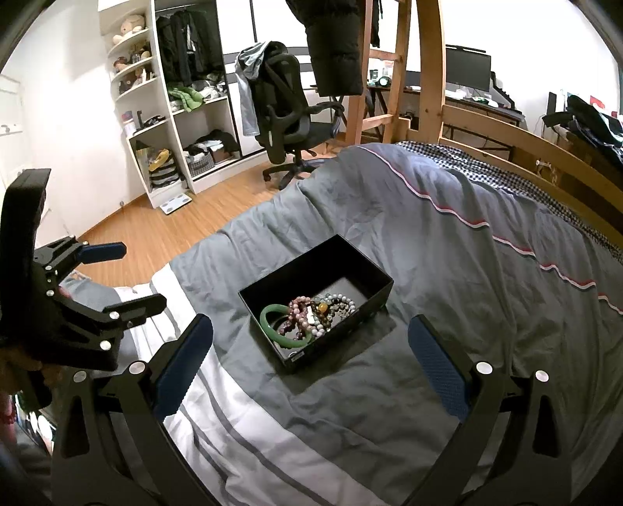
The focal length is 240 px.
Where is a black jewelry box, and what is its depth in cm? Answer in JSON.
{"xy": [331, 267], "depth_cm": 37.8}
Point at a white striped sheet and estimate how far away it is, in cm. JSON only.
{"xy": [256, 426], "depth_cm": 21.4}
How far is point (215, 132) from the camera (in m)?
2.085
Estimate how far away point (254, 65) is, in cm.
102.1
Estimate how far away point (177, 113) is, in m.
1.507
